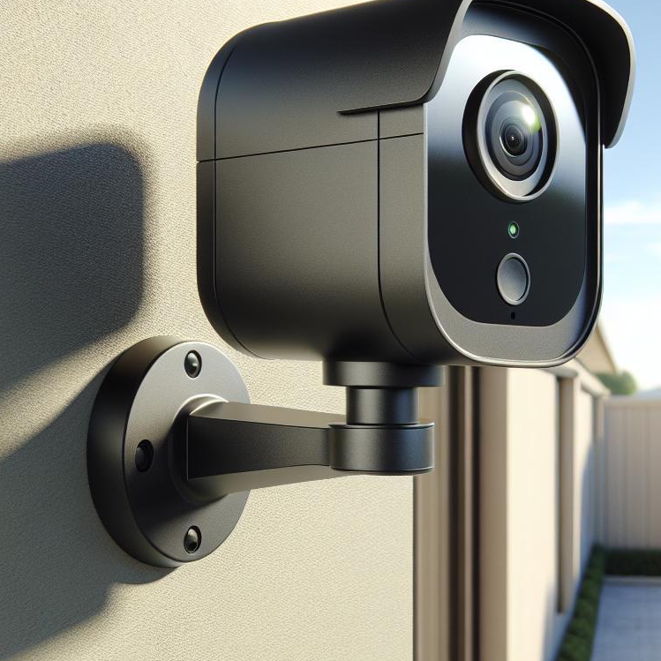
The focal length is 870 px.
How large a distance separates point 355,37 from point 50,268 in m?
0.19

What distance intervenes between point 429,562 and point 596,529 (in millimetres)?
10237

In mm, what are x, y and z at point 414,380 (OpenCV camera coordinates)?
(45, 27, 465)

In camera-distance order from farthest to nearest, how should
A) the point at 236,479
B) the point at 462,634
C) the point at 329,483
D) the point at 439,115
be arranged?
the point at 462,634, the point at 329,483, the point at 236,479, the point at 439,115

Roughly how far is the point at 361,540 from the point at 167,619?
1.16 feet

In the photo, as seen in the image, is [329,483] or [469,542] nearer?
[329,483]

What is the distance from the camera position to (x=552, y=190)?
0.48 meters

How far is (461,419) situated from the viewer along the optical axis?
247 cm

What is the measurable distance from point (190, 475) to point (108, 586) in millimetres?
77

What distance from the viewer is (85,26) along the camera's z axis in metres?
0.48

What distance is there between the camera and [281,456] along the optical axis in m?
0.51

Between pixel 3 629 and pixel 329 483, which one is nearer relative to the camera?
pixel 3 629

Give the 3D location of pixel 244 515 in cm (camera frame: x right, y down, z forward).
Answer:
(-6, 14, 65)

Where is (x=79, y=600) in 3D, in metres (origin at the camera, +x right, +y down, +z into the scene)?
(-0.13, 0.14, 0.48)

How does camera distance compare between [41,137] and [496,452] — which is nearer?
[41,137]

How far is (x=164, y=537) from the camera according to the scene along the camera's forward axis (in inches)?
20.6

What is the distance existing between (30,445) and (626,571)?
1177cm

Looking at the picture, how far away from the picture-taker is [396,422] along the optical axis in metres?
0.47

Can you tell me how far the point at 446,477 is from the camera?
2.32m

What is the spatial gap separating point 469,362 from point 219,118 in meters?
0.19

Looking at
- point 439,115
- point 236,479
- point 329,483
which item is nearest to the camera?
point 439,115

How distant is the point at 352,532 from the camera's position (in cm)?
86

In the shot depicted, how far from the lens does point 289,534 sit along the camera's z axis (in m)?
0.72
